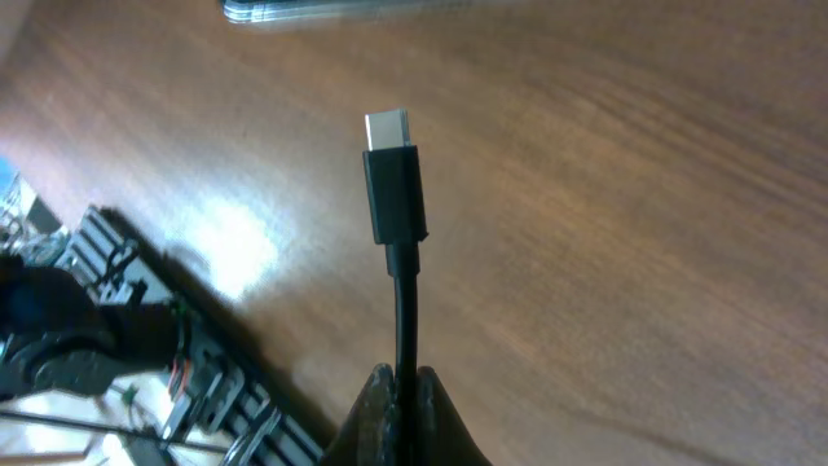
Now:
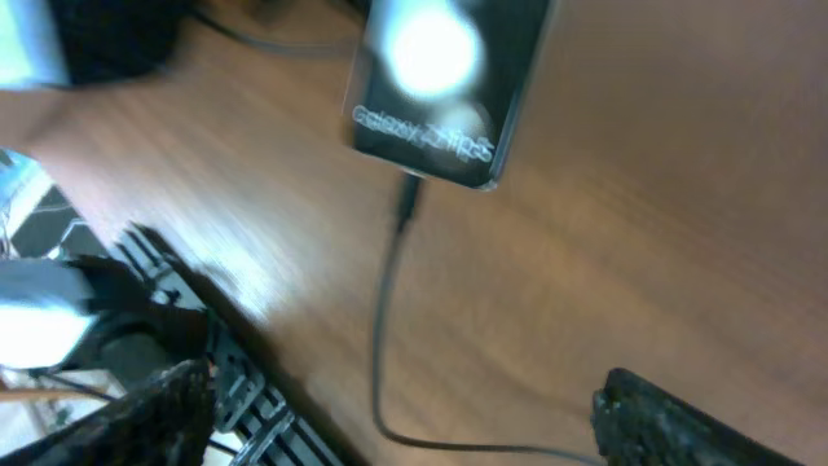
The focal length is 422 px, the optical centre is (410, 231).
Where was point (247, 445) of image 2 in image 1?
[235, 446]
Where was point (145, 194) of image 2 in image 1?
[102, 170]
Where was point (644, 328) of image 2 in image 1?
[685, 298]
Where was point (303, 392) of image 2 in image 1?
[290, 384]
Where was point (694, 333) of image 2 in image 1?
[750, 303]
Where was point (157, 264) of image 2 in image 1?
[120, 251]
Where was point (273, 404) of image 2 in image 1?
[258, 402]
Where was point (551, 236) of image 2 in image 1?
[565, 188]
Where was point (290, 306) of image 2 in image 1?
[267, 288]
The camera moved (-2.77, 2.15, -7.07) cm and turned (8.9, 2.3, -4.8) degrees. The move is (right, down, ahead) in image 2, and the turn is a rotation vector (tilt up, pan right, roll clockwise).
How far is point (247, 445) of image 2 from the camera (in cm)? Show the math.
Match in image 1: (235, 446)
Lens distortion: small
Without the rotation = (235, 446) rotated by (-8.9, -2.3, 4.8) degrees = (174, 523)
Parallax in y = 523 - 445 = 78 px
Pixels from centre = 523 - 231 = 292 px
Depth = (focal length * move down - pixels from centre * move ahead) / parallax = (422 * 2.15 - 292 * (-7.07)) / 78 = (907.3 - (-2064.44)) / 78 = 2971.74 / 78 = 38.1 cm
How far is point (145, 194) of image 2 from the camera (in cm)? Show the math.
Match in image 1: (102, 170)
Lens distortion: small
Without the rotation = (102, 170) rotated by (-8.9, -2.3, 4.8) degrees = (84, 208)
Parallax in x = 84 - 145 = -61 px
Pixels from centre = 84 - 410 = -326 px
Depth = (focal length * move right - pixels from centre * move ahead) / parallax = (422 * (-2.77) - (-326) * (-7.07)) / (-61) = (-1168.94 - 2304.82) / (-61) = -3473.76 / (-61) = 56.9 cm
